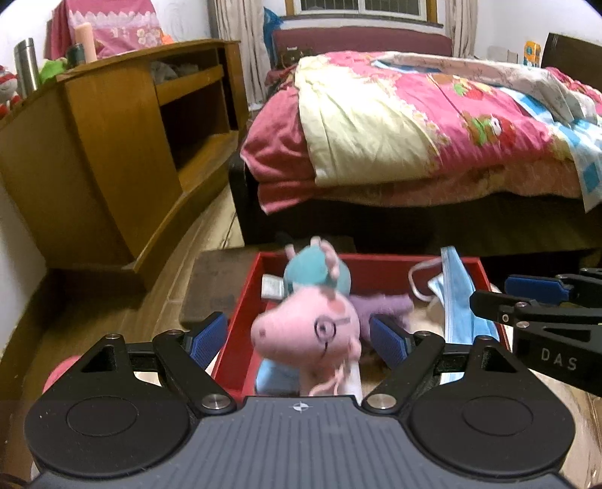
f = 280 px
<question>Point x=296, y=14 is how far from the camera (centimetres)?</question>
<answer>196.3</answer>
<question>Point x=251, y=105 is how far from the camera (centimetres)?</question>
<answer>224.4</answer>
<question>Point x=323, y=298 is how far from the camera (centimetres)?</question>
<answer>23.8</answer>
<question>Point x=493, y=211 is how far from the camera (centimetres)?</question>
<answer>43.4</answer>
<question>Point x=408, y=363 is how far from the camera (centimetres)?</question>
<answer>7.8</answer>
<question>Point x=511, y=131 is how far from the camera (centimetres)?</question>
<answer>32.9</answer>
